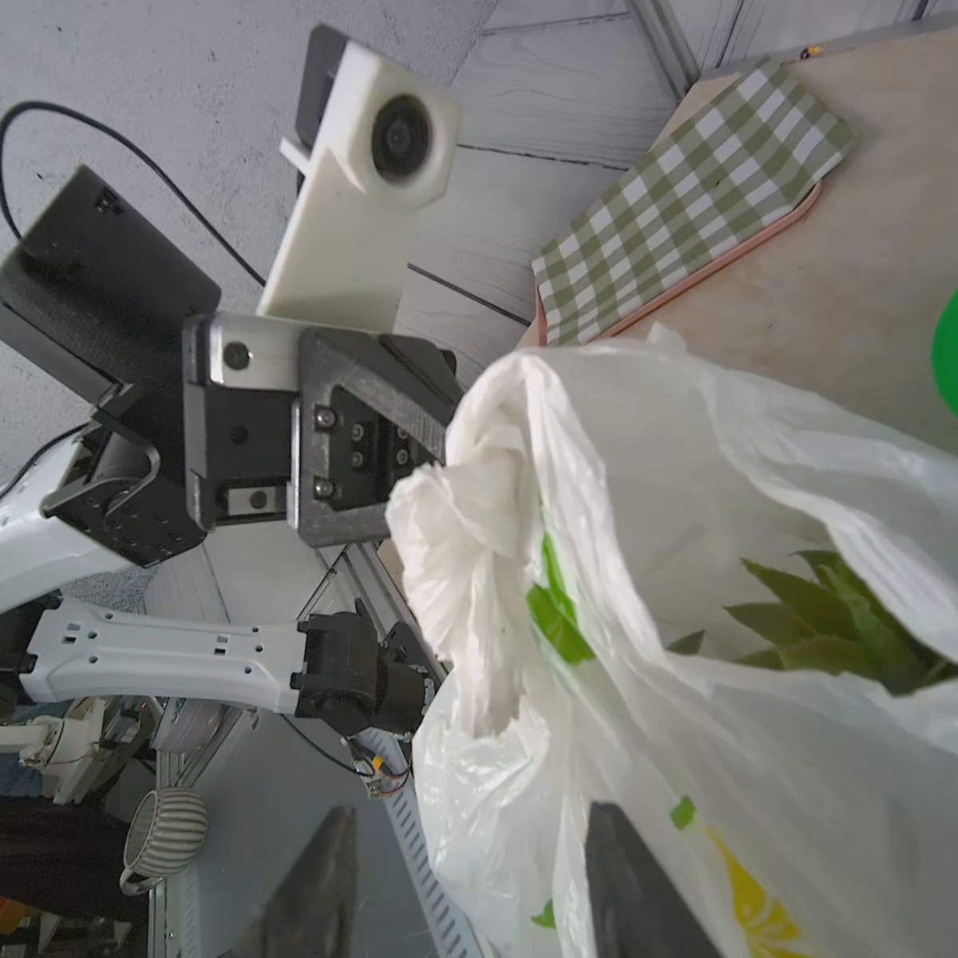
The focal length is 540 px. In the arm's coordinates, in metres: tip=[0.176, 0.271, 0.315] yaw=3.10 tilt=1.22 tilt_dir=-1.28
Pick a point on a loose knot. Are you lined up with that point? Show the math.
Loose knot: at (469, 498)
Where the gripper would land if lowered straight down: (875, 895)
Error right in the picture ≈ 0.012 m, ignoring height (the point only appears left of the landing spot because of the viewpoint)
Error up in the picture ≈ 0.051 m
Picture right, in the arm's axes = (cos(yaw), sin(yaw)) = (cos(3.10), sin(3.10)) = (-0.999, 0.042)
Picture up, in the arm's axes = (-sin(yaw), cos(yaw)) = (-0.042, -0.999)
Move = error right * picture right + error up * picture up = 0.012 * (-0.999, 0.042) + 0.051 * (-0.042, -0.999) = (-0.014, -0.050) m
Target = tip + move = (0.176, 0.271) + (-0.014, -0.050) = (0.162, 0.221) m
Distance to move = sqrt((-0.014)^2 + (-0.050)^2) = 0.052 m
Lined up (within 0.02 m)? 0.052 >= 0.02, so no
